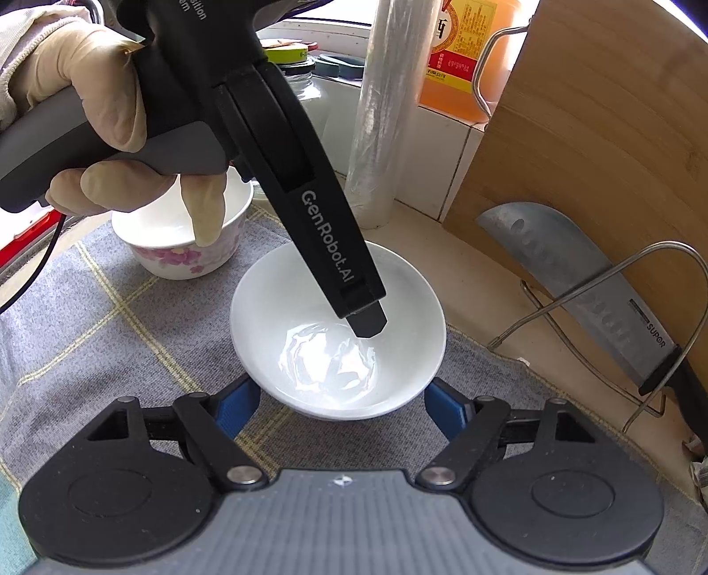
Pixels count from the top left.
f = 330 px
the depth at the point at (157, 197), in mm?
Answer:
The distance between the lens and the point at (157, 197) is 115 millimeters.
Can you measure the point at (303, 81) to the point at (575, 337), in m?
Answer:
A straight line from the point at (303, 81) to the point at (575, 337) would be 0.326 meters long.
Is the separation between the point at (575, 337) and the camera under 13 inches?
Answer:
yes
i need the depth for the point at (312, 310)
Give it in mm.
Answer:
The point at (312, 310) lies at roughly 177 millimeters from the camera.
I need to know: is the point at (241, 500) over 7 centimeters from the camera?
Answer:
no
